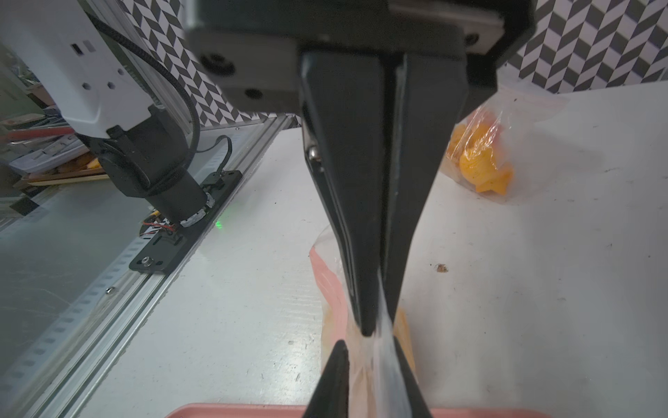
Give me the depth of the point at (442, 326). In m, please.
The depth is 0.198 m.

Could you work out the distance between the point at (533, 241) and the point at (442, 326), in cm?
Around 13.1 cm, point to point.

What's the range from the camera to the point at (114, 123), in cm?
Its depth is about 25.8 cm.

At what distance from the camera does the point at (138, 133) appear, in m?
About 0.279 m from the camera.

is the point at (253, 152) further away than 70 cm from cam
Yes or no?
no

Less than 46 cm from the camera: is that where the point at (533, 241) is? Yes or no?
yes

